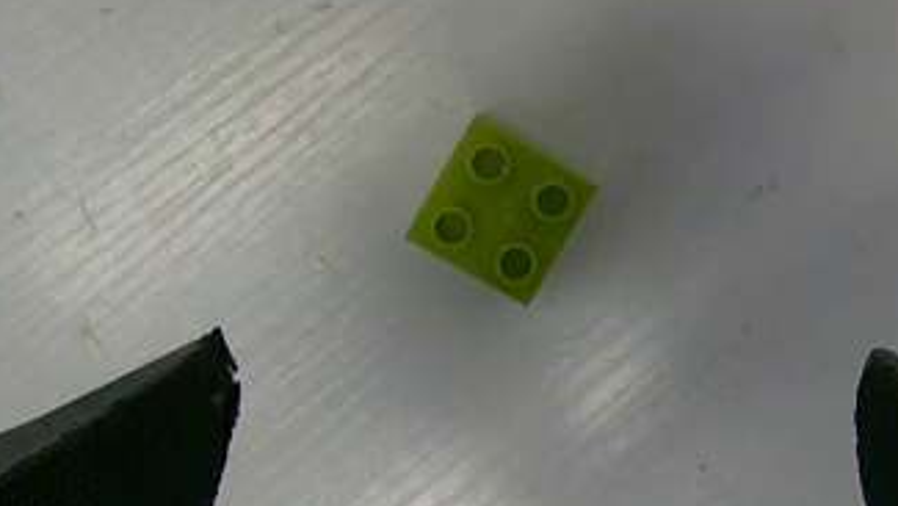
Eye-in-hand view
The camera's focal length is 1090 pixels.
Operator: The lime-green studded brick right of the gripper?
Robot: no
